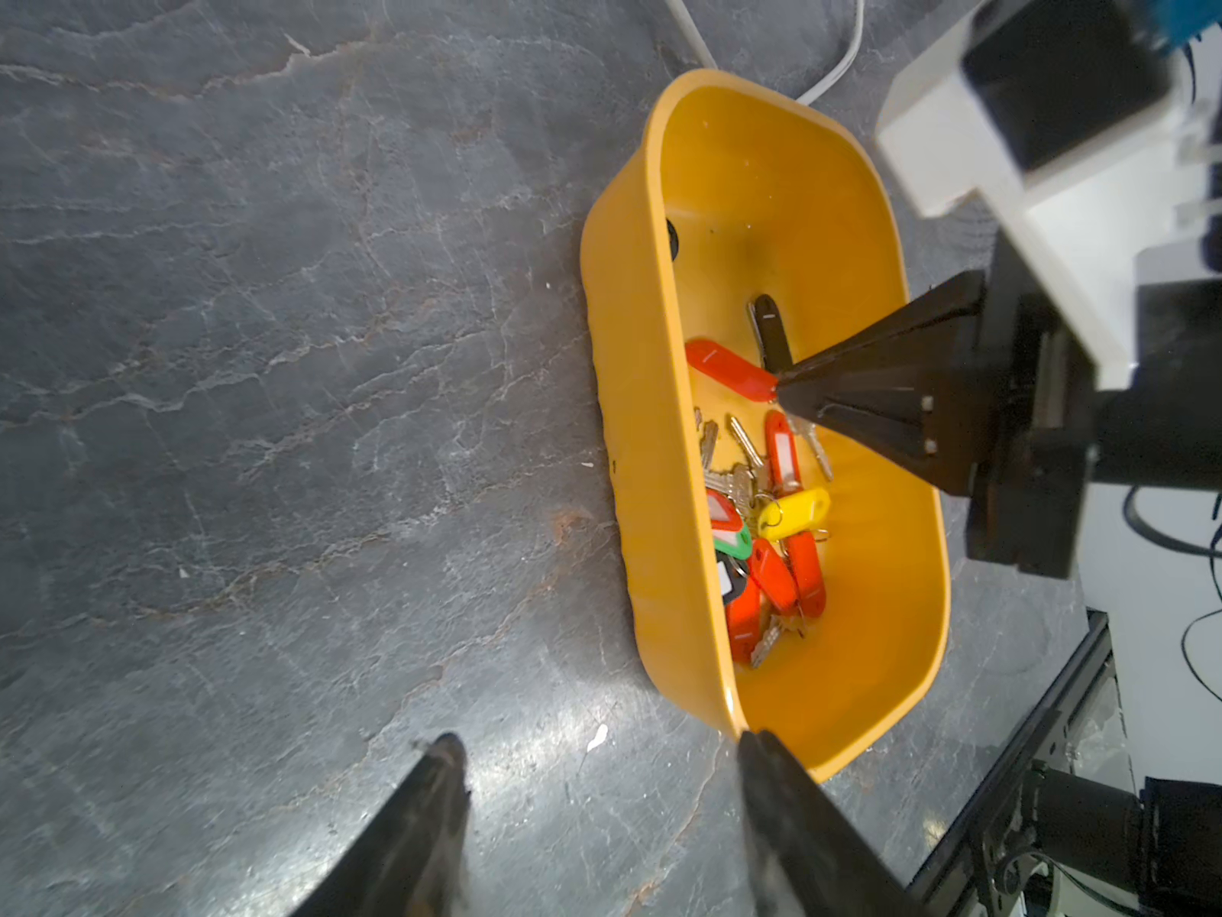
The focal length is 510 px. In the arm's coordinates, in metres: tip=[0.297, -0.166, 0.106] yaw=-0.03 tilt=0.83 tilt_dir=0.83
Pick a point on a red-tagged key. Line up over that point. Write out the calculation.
Red-tagged key: pixel (803, 558)
Where the gripper would land: (435, 652)
Error right in the picture ≈ 0.195 m
Error up in the picture ≈ 0.024 m
Picture right, in the arm's axes = (cos(yaw), sin(yaw)) = (cos(-0.03), sin(-0.03)) = (1.000, -0.030)
Picture up, in the arm's axes = (-sin(yaw), cos(yaw)) = (0.030, 1.000)
Move = error right · picture right + error up · picture up = 0.195 · (1.000, -0.030) + 0.024 · (0.030, 1.000) = (0.196, 0.018) m
Goal = tip + move = (0.297, -0.166) + (0.196, 0.018) = (0.493, -0.148) m
Length of the move = √(0.196² + 0.018²) = 0.197 m
Lined up already (within 0.02 m)? 0.197 ≥ 0.02, so no
